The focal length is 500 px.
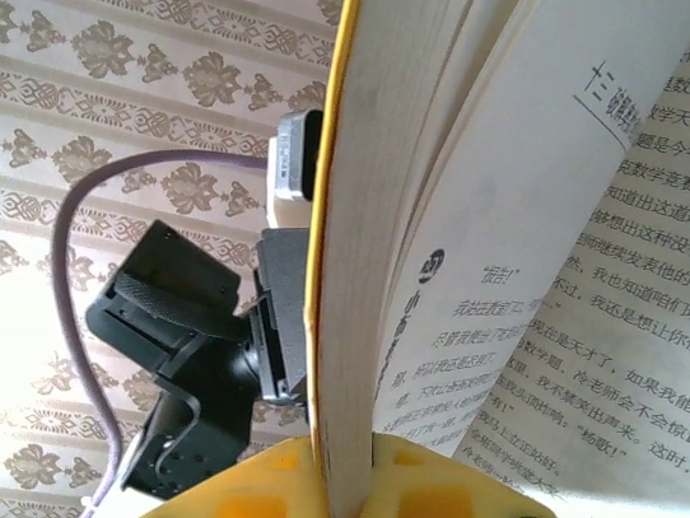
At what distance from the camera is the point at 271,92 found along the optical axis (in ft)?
2.127

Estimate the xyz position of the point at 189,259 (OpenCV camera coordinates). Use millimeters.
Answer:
(-84, 0, 265)

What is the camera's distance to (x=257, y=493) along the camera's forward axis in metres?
0.070

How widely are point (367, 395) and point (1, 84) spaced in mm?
709

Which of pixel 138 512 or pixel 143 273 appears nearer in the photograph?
pixel 143 273

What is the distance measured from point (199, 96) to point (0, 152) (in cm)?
25.4

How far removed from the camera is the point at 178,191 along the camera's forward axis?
64.8 cm

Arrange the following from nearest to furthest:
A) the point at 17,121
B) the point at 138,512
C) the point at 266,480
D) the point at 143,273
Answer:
the point at 266,480 → the point at 143,273 → the point at 138,512 → the point at 17,121

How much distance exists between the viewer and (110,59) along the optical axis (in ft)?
2.001

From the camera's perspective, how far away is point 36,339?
2.119 feet

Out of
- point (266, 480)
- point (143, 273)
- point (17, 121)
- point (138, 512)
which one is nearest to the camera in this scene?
point (266, 480)

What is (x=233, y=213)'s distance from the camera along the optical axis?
0.665m

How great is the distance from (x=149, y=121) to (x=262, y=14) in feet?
0.648

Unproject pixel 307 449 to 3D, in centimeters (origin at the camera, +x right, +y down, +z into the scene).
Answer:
(-0.6, 3.2, 8.3)

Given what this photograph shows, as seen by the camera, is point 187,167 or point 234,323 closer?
point 234,323

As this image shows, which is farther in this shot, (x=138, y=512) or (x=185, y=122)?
(x=185, y=122)

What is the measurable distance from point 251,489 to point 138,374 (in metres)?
0.663

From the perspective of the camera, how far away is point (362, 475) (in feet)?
0.230

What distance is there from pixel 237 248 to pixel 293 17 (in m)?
0.308

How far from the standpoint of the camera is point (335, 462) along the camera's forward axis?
0.229ft

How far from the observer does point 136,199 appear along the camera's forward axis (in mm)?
641

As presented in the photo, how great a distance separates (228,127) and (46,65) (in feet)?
0.747

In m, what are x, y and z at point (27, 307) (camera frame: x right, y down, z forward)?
(-0.418, 0.064, 0.638)
